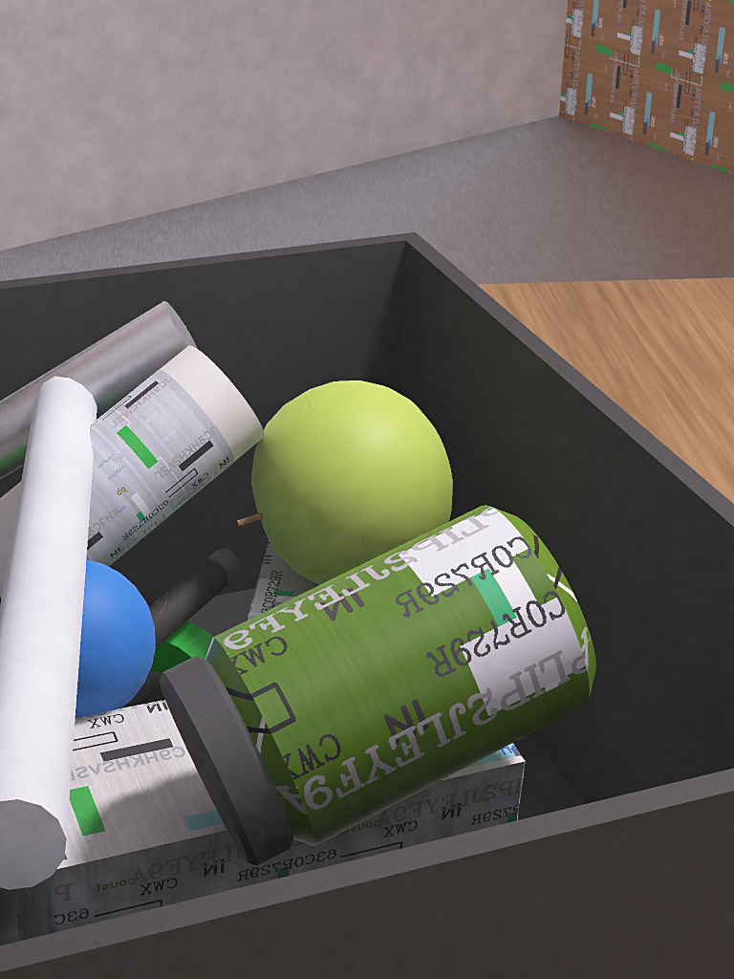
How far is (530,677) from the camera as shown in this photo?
531mm

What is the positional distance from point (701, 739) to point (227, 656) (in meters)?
0.190

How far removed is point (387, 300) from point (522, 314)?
0.368m

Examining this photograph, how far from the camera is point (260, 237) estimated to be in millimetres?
3325

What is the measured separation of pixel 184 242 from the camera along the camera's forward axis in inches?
129.70

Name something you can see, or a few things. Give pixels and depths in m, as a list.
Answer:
- jar (381,682): 0.519 m

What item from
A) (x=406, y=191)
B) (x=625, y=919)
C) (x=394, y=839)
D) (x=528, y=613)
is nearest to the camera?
(x=625, y=919)

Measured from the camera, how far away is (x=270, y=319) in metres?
0.801

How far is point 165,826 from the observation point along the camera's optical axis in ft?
1.850

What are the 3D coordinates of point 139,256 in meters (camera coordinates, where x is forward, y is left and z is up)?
(3.226, 0.405, 0.414)

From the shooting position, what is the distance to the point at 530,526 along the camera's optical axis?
732 millimetres

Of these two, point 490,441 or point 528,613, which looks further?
point 490,441

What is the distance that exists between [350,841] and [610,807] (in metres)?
0.150

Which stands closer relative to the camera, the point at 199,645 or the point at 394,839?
the point at 394,839

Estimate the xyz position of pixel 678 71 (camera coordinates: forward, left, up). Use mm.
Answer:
(3744, -641, 862)

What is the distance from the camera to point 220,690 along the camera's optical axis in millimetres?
521

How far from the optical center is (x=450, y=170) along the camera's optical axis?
3689 millimetres

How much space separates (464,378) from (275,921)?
0.381 meters
